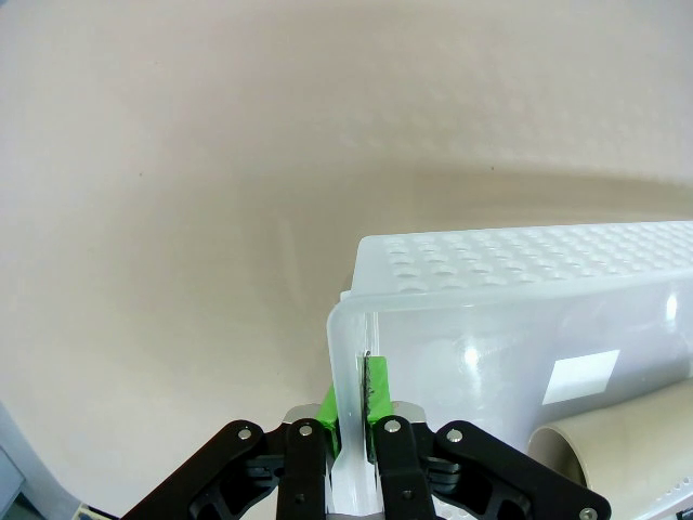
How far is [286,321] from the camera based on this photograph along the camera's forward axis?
0.221 metres

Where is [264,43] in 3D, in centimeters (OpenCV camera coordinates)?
(-3.8, -10.3, 16.0)

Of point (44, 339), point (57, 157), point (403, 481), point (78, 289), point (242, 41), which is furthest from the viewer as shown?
point (44, 339)

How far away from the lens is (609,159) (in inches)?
6.47

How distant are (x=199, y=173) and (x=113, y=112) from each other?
0.215ft

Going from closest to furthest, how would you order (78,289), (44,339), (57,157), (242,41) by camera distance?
(242,41) → (57,157) → (78,289) → (44,339)

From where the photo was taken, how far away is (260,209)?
0.640ft

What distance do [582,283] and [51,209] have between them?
289 mm

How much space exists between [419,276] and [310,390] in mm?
155

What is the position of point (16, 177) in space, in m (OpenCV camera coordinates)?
(-0.230, -0.062, 0.200)

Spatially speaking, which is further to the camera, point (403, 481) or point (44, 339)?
point (44, 339)

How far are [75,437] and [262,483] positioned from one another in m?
0.361

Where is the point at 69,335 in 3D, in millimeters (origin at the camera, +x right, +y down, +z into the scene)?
(-217, 54, 252)

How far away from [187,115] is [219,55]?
34mm

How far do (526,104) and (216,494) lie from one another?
0.193 meters

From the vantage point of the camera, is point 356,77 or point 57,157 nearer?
point 356,77

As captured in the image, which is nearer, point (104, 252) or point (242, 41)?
point (242, 41)

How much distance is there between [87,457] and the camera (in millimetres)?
332

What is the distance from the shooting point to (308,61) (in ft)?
0.533

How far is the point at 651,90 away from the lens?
145 millimetres

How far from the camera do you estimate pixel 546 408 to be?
21.7cm

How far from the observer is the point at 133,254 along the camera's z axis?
214mm

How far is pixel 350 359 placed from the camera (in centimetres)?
11.2
